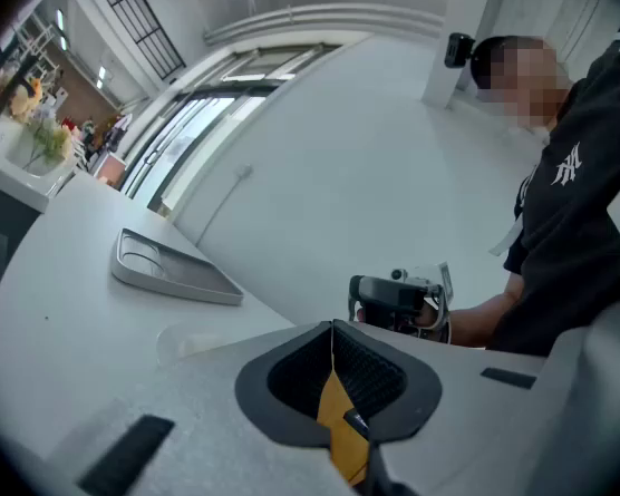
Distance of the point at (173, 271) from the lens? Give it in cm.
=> About 35.6 cm from the camera.
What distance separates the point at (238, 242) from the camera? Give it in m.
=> Roughly 0.840 m.
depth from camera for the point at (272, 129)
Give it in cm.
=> The point at (272, 129) sits about 95.7 cm away.
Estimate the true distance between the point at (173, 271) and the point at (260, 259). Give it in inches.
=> ~17.9 in
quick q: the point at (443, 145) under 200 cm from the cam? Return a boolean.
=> True
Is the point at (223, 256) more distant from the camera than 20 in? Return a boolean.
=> True
